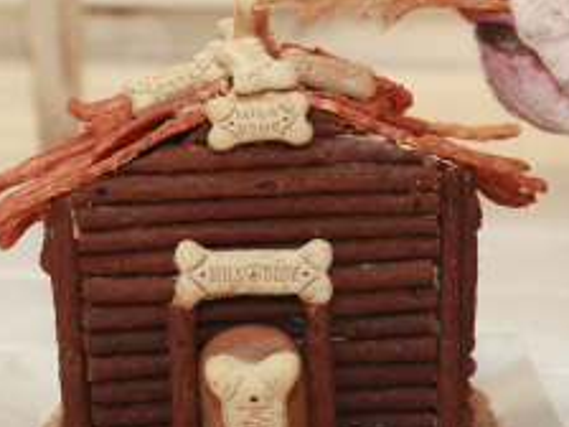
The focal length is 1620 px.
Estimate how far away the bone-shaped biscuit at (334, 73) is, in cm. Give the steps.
Endpoints: (279, 58), (376, 82)
Real size ~ 6.5 cm
Apparent size = sqrt((376 - 279)**2 + (82 - 58)**2) = 100 px
Distance from the camera = focal length * real size / apparent size = 1620 * 6.5 / 100 = 105.3 cm
